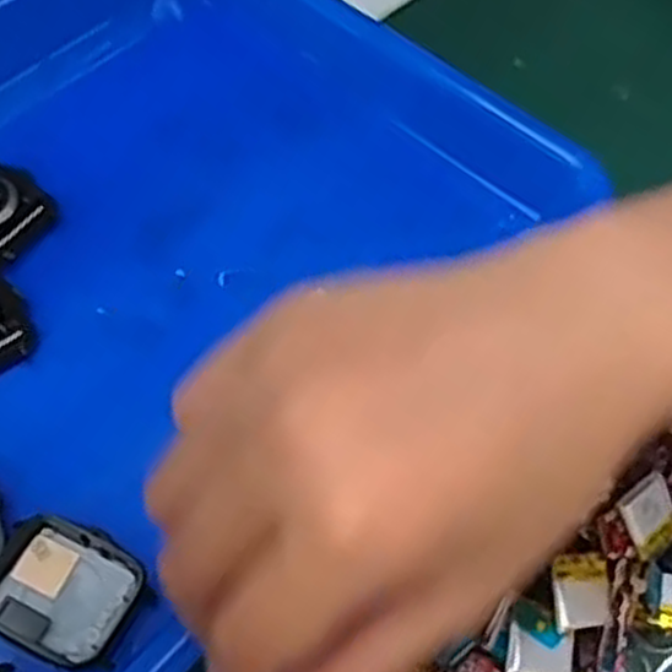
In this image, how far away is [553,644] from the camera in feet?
0.886

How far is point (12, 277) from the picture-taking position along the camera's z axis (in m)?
0.348

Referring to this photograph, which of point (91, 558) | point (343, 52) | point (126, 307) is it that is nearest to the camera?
point (91, 558)

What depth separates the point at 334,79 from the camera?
40.4 centimetres

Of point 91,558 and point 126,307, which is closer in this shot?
point 91,558

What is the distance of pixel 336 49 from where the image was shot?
1.328 ft

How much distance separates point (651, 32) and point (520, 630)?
0.392 metres

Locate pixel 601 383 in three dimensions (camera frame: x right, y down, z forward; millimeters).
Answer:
(58, 10, 211)

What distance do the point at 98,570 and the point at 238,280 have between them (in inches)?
4.52

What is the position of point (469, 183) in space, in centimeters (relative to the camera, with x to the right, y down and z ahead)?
(5.2, -5.9, 38.4)

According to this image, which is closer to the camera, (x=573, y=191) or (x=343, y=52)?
(x=573, y=191)

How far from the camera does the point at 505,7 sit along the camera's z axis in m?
0.584

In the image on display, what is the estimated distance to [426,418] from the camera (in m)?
0.193

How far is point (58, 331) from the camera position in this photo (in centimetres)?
33.7

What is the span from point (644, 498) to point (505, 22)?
38.4 centimetres

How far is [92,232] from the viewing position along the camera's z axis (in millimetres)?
379

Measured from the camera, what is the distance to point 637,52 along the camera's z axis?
0.562 m

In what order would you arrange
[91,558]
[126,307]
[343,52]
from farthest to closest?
[343,52] → [126,307] → [91,558]

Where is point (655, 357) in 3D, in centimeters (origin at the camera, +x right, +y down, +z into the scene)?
(7.1, 0.5, 21.7)

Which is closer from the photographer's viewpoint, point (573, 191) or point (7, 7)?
point (573, 191)

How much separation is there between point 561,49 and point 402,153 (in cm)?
24.2

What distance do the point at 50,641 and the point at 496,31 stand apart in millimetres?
455

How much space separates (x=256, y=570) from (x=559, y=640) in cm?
11.6
